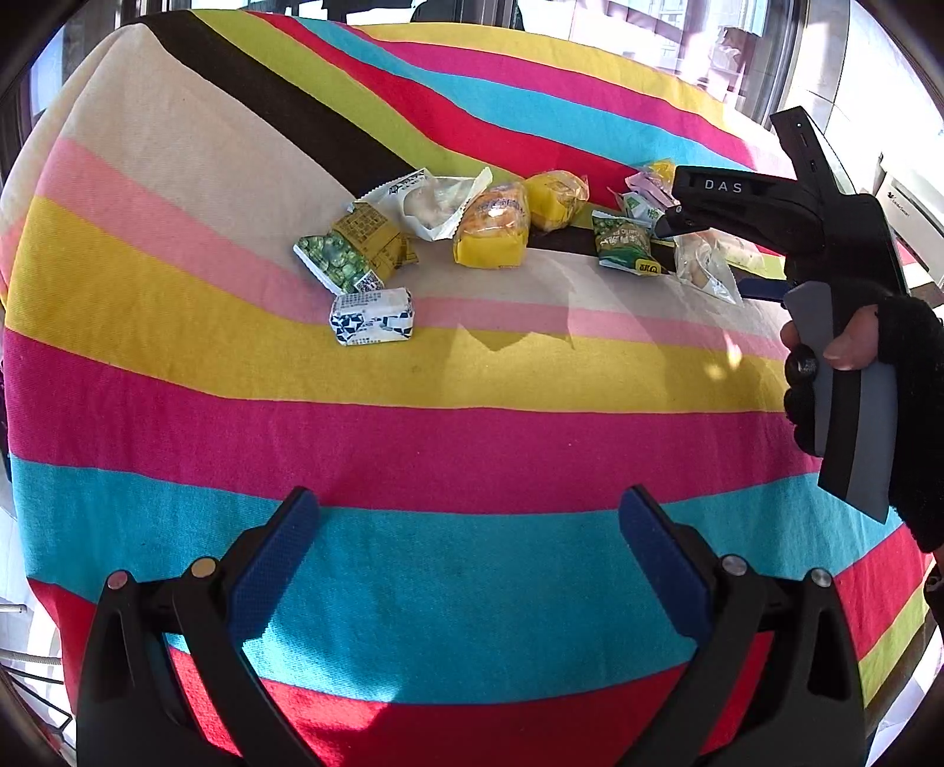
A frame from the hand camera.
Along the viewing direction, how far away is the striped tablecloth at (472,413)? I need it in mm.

142 millimeters

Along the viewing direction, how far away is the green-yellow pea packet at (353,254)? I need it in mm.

153 millimeters

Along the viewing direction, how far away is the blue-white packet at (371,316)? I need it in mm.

147 millimeters

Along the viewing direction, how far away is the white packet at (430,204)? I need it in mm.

180 millimeters

